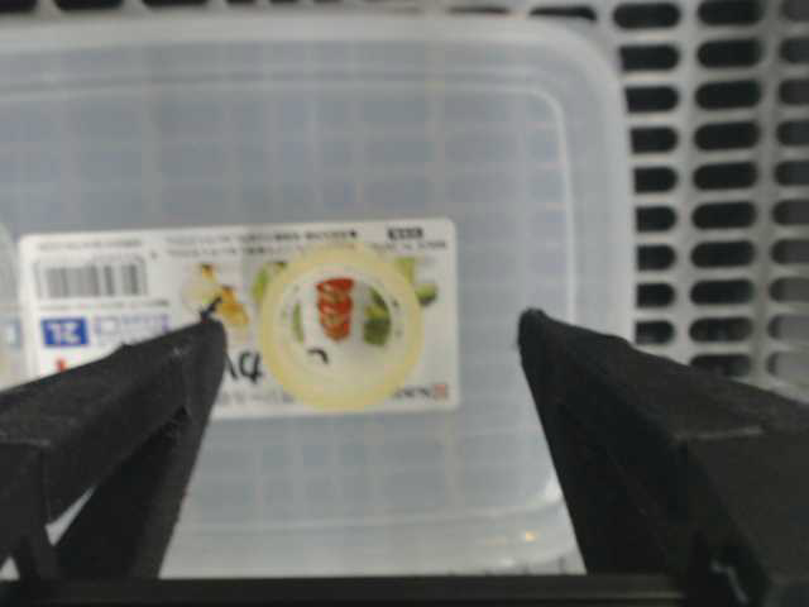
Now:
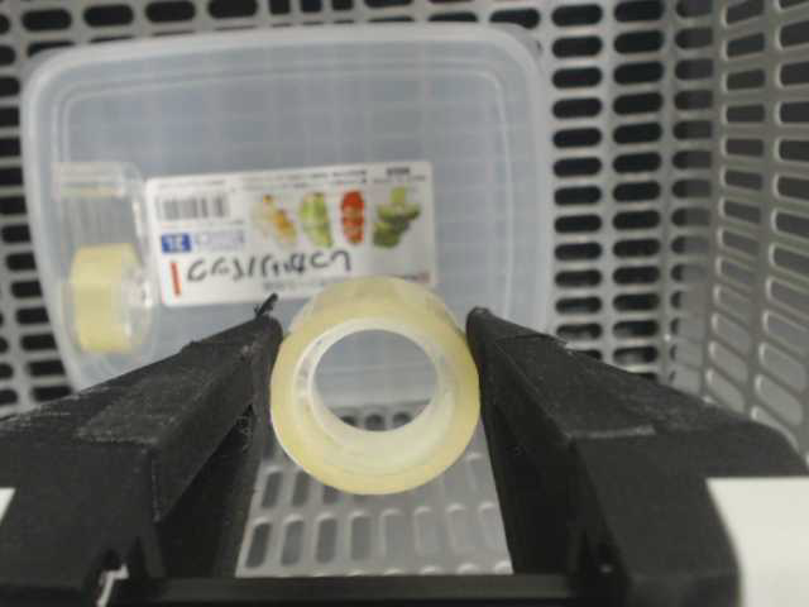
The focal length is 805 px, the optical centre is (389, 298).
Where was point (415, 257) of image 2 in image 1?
[427, 361]
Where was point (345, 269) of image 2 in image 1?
[322, 378]
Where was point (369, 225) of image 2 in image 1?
[360, 312]
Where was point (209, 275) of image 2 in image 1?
hidden
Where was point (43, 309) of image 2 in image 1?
out of view
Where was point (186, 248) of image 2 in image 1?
[80, 340]
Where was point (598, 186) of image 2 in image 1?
[669, 247]
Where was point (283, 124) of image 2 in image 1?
[232, 158]
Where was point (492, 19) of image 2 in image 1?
[535, 14]
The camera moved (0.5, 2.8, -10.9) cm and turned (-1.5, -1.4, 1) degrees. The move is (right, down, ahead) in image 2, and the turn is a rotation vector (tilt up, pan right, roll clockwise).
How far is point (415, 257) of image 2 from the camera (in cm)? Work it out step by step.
In image 1: (427, 361)
Lens distortion: small
With the camera's turn undone = (427, 361) rotated by (1.5, 1.4, -1) degrees = (448, 339)
Disparity in y = 339 - 257 = 82 px
Pixels from centre = 339 - 298 = 41 px
Depth = (focal length × move down - pixels from centre × move ahead) / disparity = (805 × 2.8 - 41 × (-10.9)) / 82 = (2254 - (-446.9)) / 82 = 2700.9 / 82 = 32.9 cm
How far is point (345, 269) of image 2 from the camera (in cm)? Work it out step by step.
In image 1: (322, 378)
Lens distortion: small
With the camera's turn undone = (322, 378) rotated by (1.5, 1.4, -1) degrees = (343, 358)
Disparity in y = 358 - 269 = 89 px
Pixels from centre = 358 - 298 = 60 px
Depth = (focal length × move down - pixels from centre × move ahead) / disparity = (805 × 2.8 - 60 × (-10.9)) / 89 = (2254 - (-654)) / 89 = 2908 / 89 = 32.7 cm
